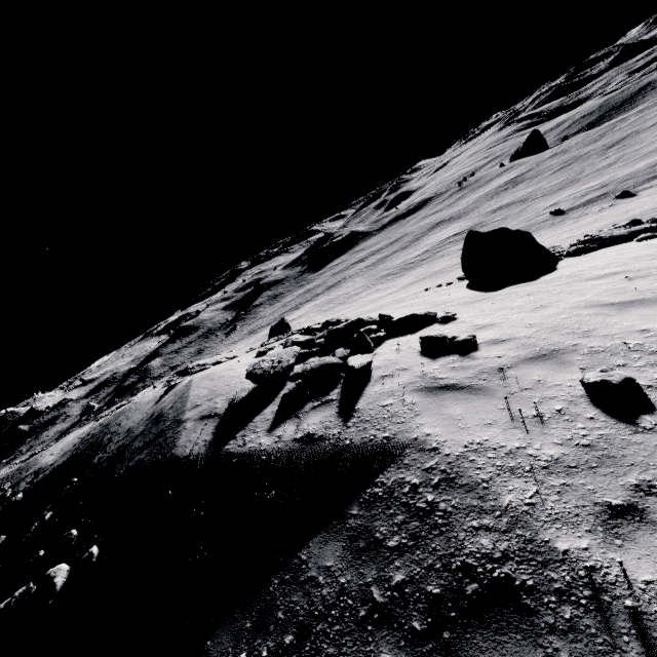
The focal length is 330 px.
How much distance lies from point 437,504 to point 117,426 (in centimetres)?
1929

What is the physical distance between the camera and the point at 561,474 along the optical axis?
3348 mm

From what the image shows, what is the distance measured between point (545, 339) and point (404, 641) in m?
5.28

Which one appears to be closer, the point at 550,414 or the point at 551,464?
the point at 551,464

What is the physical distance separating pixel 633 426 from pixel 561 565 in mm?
1923

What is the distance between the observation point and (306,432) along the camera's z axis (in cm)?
580

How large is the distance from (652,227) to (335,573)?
1752 centimetres

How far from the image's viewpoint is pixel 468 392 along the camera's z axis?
5180mm

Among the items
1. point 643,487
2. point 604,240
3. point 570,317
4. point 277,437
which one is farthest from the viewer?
point 604,240

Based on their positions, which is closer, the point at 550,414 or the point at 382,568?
the point at 382,568

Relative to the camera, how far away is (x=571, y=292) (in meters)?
8.18

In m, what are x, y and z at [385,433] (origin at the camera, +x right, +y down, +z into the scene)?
(0.85, 1.57, 4.89)

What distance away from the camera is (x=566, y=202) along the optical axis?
3900cm

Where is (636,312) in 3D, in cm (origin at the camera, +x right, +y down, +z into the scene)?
(559, -29, 596)

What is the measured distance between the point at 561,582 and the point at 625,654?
1.56 feet

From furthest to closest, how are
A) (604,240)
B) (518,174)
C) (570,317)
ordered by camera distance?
(518,174) > (604,240) > (570,317)

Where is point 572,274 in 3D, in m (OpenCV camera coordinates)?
(7.28, -1.61, 9.81)

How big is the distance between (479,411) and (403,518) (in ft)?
6.13

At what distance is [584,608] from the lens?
95.0 inches

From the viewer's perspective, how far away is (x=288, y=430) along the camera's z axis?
6.11m

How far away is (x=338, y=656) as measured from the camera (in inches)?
119

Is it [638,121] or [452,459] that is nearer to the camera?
[452,459]

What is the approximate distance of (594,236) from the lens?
15539 mm
